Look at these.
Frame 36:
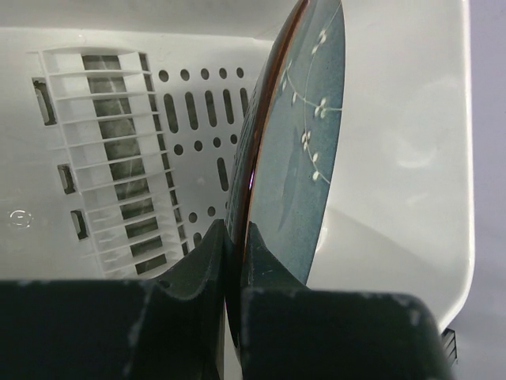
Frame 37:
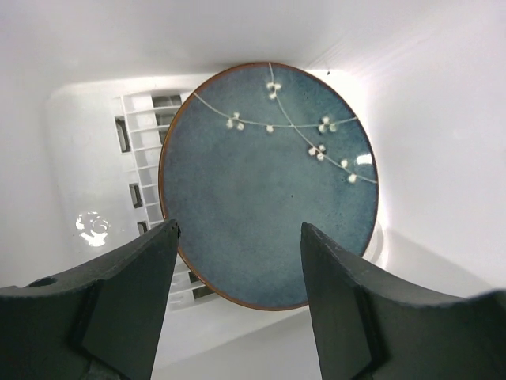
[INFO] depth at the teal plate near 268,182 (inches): 11.2
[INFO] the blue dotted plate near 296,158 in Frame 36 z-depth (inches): 7.9
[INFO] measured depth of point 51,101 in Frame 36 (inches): 7.5
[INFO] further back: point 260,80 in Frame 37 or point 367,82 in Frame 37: point 367,82 in Frame 37
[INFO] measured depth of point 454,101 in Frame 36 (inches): 9.7
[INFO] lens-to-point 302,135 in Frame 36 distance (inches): 8.0
